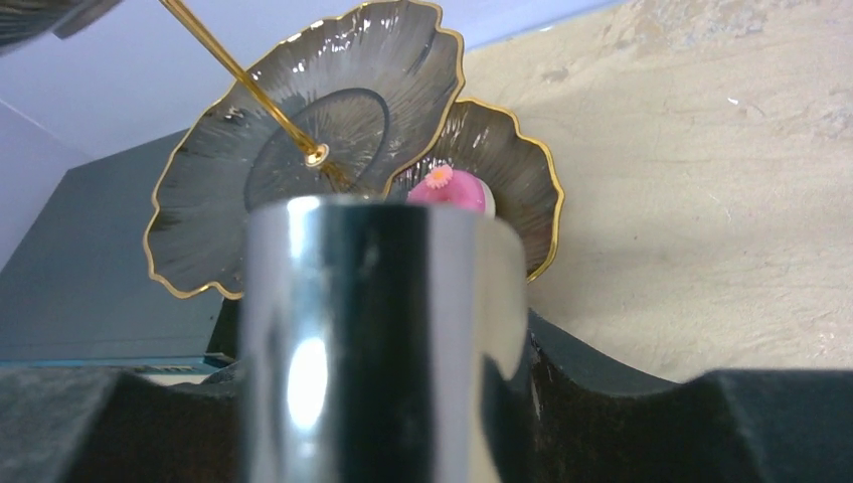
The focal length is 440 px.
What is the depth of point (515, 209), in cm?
29.2
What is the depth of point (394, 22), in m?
0.247
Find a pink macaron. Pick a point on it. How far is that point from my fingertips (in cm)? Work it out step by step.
Where the fingertips would meet: at (430, 293), depth ≈ 15.0 cm
Pink macaron: at (452, 186), depth ≈ 29.8 cm
Ahead = object depth - fingertip depth = 29.8 - 15.0 = 14.8 cm
Right of the fingertips ≈ 1.3 cm
Down from the fingertips ≈ -5.7 cm
Straight-line distance = sqrt(ahead^2 + right^2 + down^2) = sqrt(14.8^2 + 1.3^2 + (-5.7)^2) = 15.9 cm
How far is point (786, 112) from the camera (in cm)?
26.9
